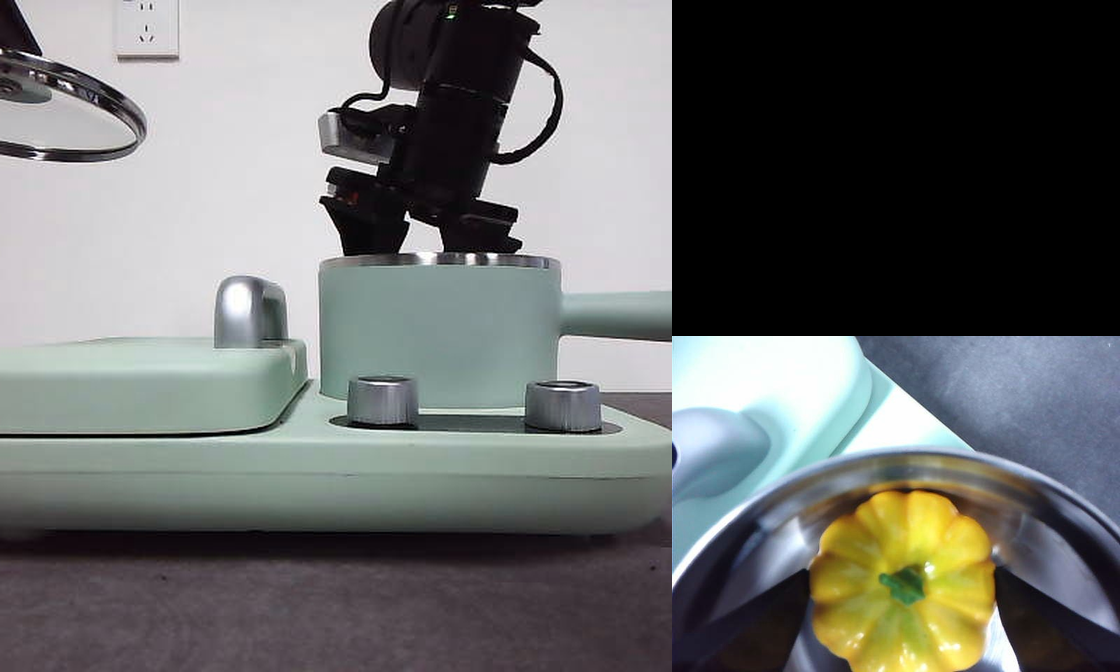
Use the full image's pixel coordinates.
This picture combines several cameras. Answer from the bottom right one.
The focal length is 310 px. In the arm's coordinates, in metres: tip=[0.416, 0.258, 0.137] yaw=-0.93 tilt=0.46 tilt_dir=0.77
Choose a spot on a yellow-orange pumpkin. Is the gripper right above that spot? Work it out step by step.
Yellow-orange pumpkin: at (903, 581)
Going straight down, the gripper lands at: (904, 578)
Gap right in the image ≈ 0.000 m
Gap up in the image ≈ 0.002 m
Image right, in the arm's axes = (cos(yaw), sin(yaw)) = (cos(-0.93), sin(-0.93)) = (0.598, -0.802)
Image up, in the arm's axes = (-sin(yaw), cos(yaw)) = (0.802, 0.598)
Move = gap right · image right + gap up · image up = 0.000 · (0.598, -0.802) + 0.002 · (0.802, 0.598) = (0.002, 0.001) m
New position = tip + move = (0.416, 0.258) + (0.002, 0.001) = (0.418, 0.259) m
Length of the move = √(0.002² + 0.001²) = 0.002 m
Lined up (within 0.02 m)? 0.002 < 0.02, so yes
